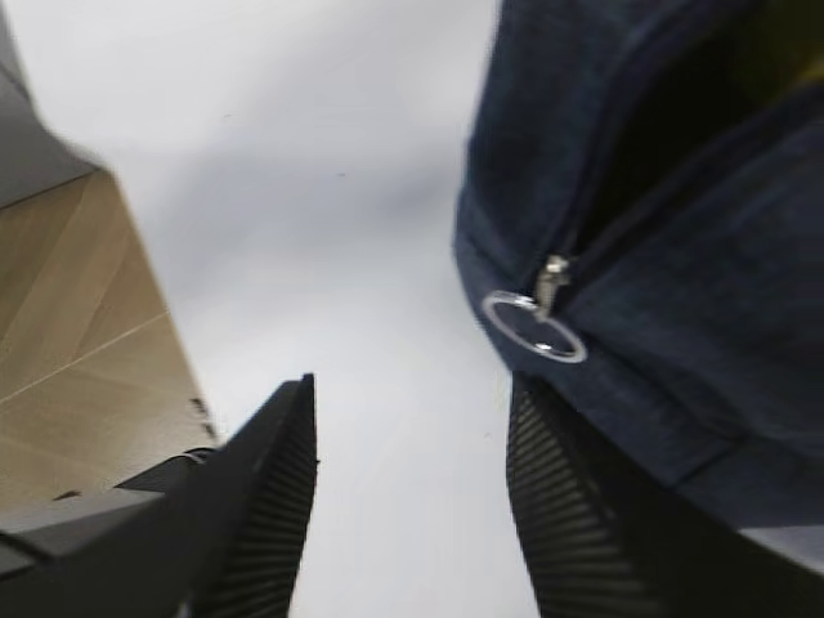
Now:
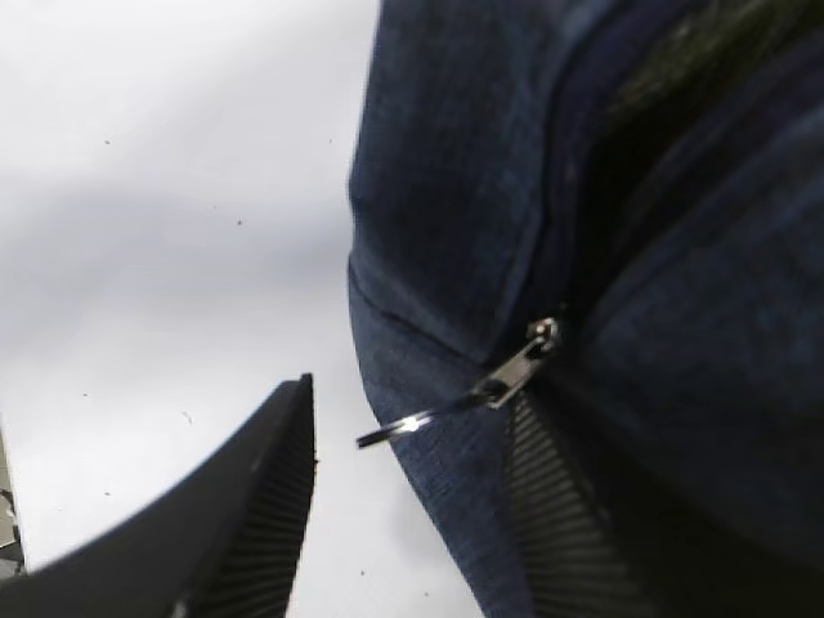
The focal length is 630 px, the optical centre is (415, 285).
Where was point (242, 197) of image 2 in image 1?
[354, 148]
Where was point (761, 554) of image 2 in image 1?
on the gripper
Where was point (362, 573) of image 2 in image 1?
[480, 437]
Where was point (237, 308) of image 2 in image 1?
[361, 241]
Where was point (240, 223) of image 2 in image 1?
[354, 170]
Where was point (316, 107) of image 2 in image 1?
[407, 62]
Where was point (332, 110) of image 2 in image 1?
[422, 63]
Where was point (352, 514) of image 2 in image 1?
[468, 395]
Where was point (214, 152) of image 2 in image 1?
[326, 110]
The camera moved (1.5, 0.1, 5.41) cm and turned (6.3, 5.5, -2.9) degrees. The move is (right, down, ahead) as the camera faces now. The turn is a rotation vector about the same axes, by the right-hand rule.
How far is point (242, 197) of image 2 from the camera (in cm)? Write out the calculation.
Same point in image 1: (354, 148)
Lens distortion: small
Corrected for the turn = (354, 148) rotated by (-6.3, -5.5, 2.9) degrees = (299, 213)
Shift in x = 299 - 242 = 57 px
Pixels from centre = 299 - 415 = -116 px
Depth = (focal length * move right - pixels from centre * move ahead) / shift = (630 * 1.5 - (-116) * 5.41) / 57 = (945 - (-627.56)) / 57 = 1572.56 / 57 = 27.6 cm
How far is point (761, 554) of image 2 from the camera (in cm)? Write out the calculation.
Same point in image 1: it moves with the camera, so can't triangulate
Depth ~ 6.6 cm
